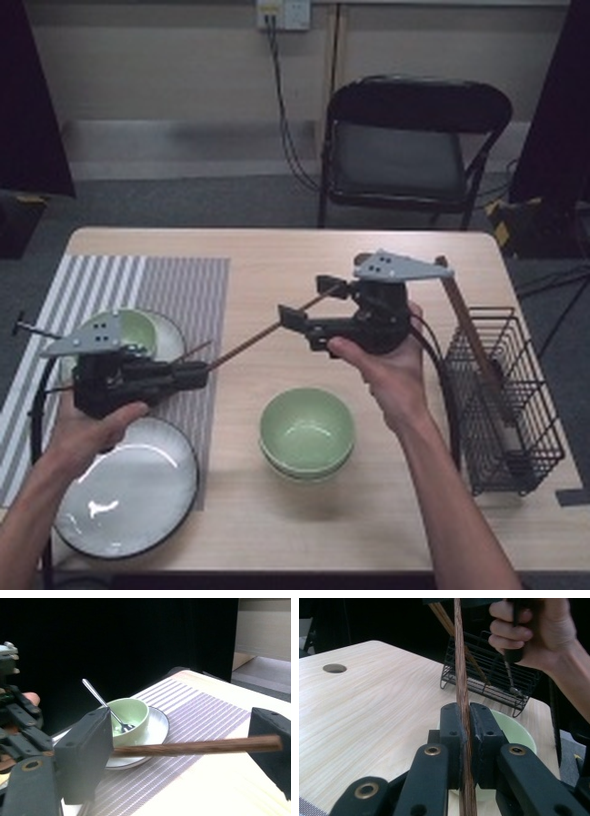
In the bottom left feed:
The depth of the surface at (231,775) exceeds that of the surface at (268,760) by 22.4 centimeters.
The depth of the surface at (223,684) exceeds that of the surface at (90,757) by 45.8 centimeters.
The depth of the surface at (111,642) exceeds that of the surface at (37,662) by 22.5 centimeters.
The camera sees the surface at (44,699) at a depth of 125.6 centimeters.
